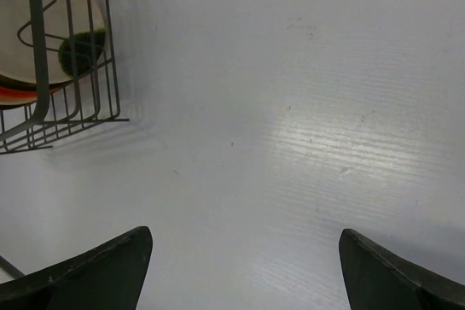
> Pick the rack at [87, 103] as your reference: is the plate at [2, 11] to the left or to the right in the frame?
left
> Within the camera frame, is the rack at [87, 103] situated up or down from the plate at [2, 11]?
down
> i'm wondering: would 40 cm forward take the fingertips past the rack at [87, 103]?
yes
